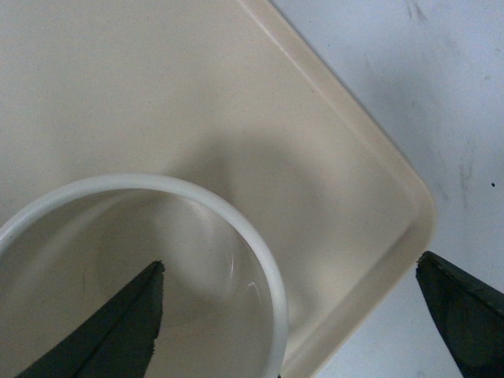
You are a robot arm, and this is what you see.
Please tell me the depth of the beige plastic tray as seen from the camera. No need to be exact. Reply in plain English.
Maybe 182 millimeters.
